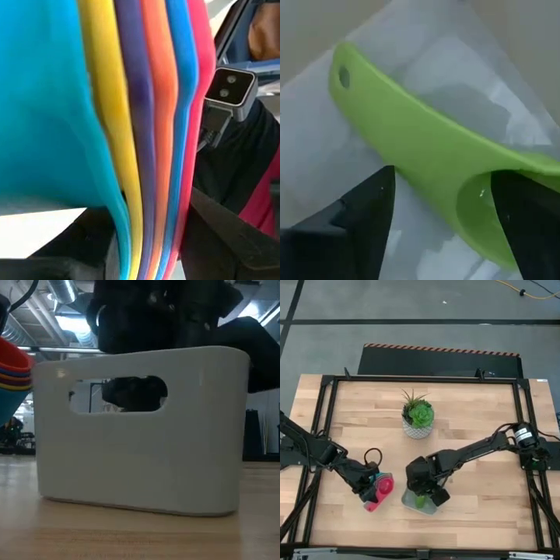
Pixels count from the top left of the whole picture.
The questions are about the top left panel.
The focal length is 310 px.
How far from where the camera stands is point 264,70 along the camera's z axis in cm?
104.8

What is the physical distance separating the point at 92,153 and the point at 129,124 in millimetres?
11

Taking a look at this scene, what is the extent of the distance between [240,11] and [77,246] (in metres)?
0.398

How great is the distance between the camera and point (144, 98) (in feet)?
0.206

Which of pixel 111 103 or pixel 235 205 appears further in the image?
pixel 235 205

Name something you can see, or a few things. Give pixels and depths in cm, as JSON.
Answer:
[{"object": "stacked handles", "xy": [144, 251], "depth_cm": 8.6}]

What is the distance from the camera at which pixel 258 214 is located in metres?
0.684

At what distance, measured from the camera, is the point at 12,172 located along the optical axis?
0.243 ft

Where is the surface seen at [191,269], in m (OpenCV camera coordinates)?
(0.014, 0.035, 0.084)

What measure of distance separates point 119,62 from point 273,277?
0.144 feet

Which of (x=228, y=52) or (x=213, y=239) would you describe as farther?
(x=228, y=52)

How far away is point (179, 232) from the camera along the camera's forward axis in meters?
0.089

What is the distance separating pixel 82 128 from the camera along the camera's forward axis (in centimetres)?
6.4

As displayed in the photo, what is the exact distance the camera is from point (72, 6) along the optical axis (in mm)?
53

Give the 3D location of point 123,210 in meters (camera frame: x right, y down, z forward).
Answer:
(-0.004, 0.018, 0.078)

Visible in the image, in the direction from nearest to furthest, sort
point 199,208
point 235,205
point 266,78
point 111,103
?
point 111,103
point 199,208
point 235,205
point 266,78

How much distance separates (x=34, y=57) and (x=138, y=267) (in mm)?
64

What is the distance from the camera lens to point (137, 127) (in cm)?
6.6
